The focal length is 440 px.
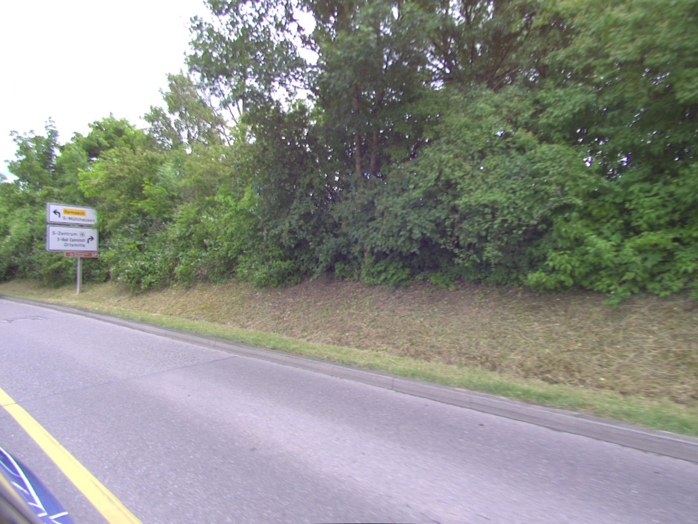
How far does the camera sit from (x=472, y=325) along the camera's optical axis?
6.66 metres

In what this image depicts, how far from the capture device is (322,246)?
9531 millimetres

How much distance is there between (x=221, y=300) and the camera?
11902 mm

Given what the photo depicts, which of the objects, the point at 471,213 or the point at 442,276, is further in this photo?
the point at 442,276

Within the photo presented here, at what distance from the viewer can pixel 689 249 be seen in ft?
17.4

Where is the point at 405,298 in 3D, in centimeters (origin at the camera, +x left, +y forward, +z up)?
(-106, 808, -67)

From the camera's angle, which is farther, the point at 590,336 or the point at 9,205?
the point at 9,205

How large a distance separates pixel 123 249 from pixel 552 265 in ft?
49.6

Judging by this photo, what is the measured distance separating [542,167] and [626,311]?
2.17 meters

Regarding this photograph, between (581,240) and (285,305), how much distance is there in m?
6.23

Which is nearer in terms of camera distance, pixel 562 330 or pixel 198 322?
pixel 562 330

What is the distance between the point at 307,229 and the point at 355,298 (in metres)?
1.90

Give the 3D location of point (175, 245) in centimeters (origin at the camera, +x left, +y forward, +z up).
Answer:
(563, 1443, 52)

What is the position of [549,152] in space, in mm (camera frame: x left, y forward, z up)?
(-2723, 5770, 1437)

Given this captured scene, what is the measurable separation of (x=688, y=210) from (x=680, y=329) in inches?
73.5

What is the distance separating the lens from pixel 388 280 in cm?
883

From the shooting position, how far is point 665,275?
18.3 feet

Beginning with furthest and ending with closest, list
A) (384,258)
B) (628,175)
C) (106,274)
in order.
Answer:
(106,274), (384,258), (628,175)

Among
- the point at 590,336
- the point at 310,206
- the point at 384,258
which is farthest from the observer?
the point at 310,206

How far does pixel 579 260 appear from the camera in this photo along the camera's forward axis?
19.5 feet

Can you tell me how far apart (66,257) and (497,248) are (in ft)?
66.2

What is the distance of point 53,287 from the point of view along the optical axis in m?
20.8

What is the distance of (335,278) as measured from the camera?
1005 cm
